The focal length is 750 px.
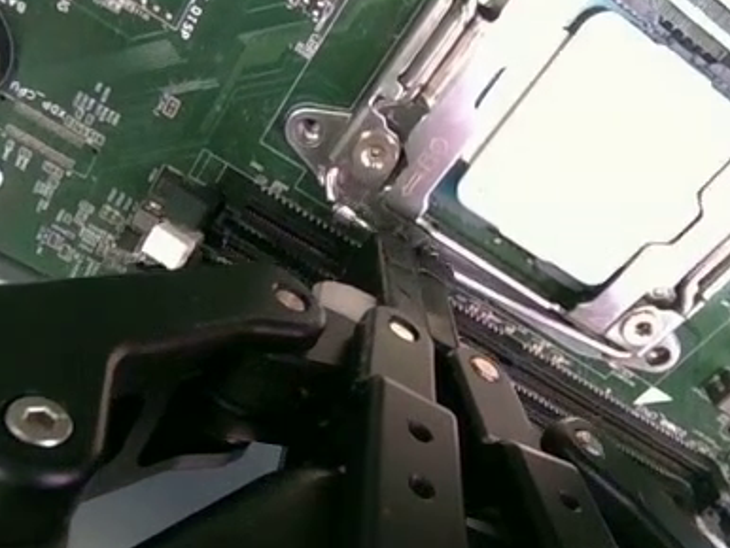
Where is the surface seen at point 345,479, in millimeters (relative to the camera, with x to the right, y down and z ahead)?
(-2, 23, 84)

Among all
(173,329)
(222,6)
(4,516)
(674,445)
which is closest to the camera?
(4,516)

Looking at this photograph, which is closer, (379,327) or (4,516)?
(4,516)

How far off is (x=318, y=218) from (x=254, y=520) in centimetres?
9.2

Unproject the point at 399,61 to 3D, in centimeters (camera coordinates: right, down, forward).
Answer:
(0.6, -3.8, 13.7)

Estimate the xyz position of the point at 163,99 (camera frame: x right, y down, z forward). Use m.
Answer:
(-0.039, -0.034, 0.147)

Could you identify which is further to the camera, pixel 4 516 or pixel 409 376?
pixel 409 376

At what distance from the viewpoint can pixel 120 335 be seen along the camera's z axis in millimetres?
85

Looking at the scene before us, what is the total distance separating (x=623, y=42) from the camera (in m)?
0.131

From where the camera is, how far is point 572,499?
94 millimetres

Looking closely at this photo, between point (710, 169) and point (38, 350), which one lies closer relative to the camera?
point (38, 350)

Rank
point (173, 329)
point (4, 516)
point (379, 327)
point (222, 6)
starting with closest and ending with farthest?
point (4, 516), point (173, 329), point (379, 327), point (222, 6)

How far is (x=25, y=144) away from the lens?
152 mm

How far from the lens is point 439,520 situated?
0.253 feet

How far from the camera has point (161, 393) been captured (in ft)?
0.309

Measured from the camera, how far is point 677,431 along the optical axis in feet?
0.603

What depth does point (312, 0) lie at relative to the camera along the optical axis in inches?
5.40

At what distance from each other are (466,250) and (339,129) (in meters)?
0.035

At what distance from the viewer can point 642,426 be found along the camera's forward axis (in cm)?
17.9

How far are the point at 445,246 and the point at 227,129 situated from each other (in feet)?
0.162

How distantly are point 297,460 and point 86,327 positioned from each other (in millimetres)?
38

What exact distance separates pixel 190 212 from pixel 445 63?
0.176ft

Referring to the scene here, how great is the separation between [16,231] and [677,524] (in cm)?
14.1
